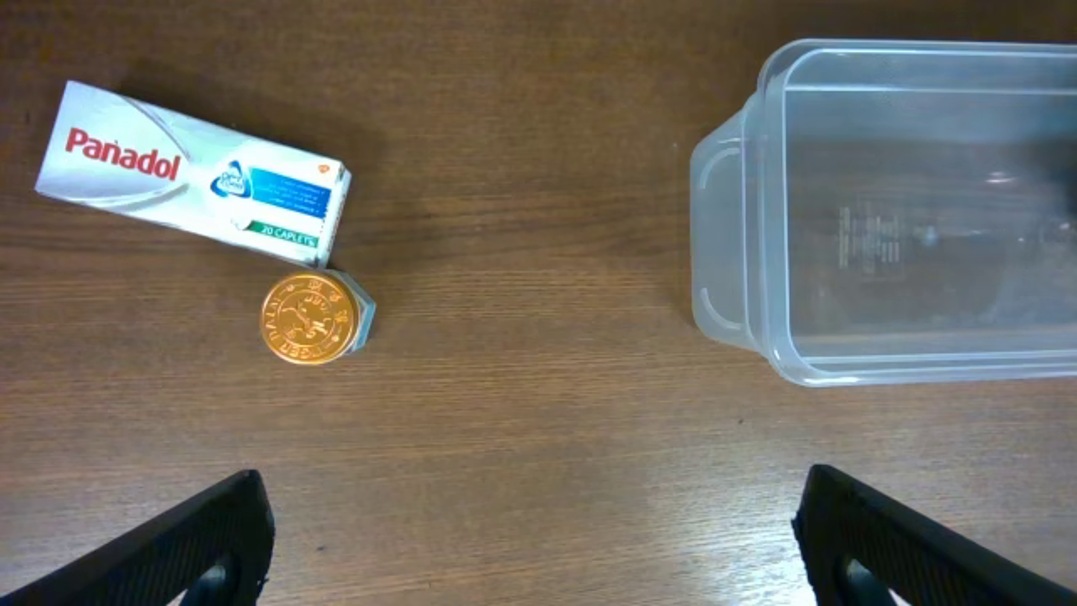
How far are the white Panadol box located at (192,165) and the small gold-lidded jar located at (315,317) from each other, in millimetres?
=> 92 mm
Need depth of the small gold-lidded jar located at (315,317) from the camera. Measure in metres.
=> 0.225 m
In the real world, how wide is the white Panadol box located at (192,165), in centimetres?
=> 4.8 cm
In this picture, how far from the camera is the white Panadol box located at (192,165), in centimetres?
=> 24.1 cm
